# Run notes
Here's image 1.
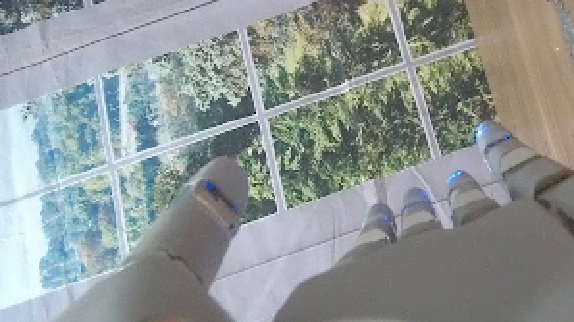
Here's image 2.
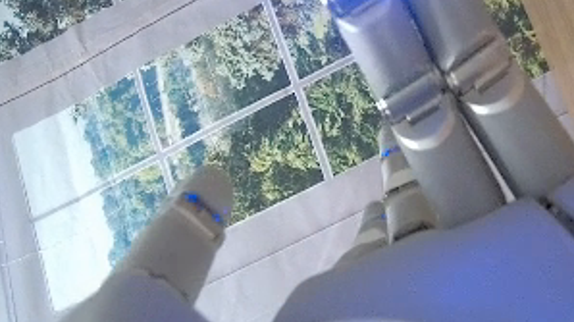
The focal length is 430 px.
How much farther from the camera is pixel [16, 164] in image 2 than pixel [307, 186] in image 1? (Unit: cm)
16.2 centimeters
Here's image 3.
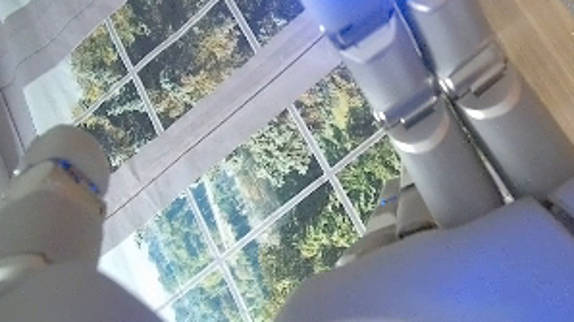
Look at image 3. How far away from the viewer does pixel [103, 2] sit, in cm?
~84.6 centimeters
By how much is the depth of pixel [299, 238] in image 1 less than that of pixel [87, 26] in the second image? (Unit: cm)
14.6 centimeters
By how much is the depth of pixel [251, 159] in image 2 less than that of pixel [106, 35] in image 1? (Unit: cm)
9.1 centimeters
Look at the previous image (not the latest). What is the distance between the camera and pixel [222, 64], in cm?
~59.2 centimeters
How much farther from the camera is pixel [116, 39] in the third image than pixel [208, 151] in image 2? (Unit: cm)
23.1 centimeters
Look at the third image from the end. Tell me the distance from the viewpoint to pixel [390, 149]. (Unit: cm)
~51.7 centimeters
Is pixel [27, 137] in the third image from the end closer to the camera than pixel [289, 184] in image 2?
No
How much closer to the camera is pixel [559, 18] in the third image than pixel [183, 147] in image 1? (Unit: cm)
30.3 centimeters
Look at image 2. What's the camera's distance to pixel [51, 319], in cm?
~65.6 centimeters
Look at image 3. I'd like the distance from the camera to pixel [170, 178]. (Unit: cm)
~73.1 centimeters
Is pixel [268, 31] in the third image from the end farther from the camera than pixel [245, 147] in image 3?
No
